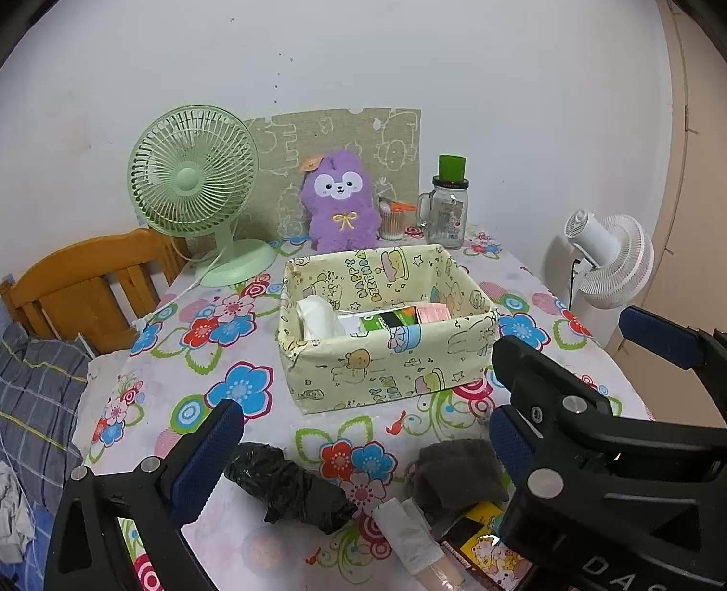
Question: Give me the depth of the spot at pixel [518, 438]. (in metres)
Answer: approximately 0.065 metres

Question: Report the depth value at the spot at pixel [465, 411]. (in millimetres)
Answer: approximately 271 millimetres

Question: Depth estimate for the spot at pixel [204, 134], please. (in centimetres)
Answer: approximately 33.2 centimetres

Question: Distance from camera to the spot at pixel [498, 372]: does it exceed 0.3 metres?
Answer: no

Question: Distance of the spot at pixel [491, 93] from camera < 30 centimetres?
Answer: no

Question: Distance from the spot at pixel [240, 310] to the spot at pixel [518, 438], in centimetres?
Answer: approximately 43.5 centimetres

